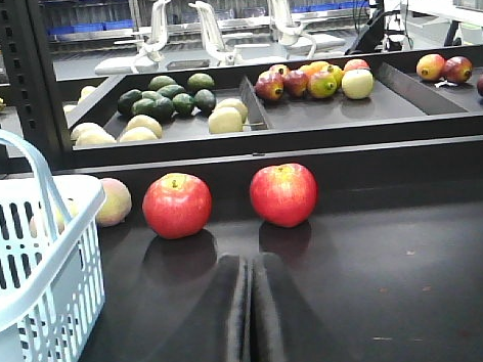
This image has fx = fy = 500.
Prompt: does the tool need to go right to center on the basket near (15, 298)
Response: No.

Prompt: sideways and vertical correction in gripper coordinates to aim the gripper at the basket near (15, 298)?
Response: Left 6.2 inches; down 5.6 inches.

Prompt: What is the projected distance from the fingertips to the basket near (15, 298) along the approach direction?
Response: Around 7.8 inches.

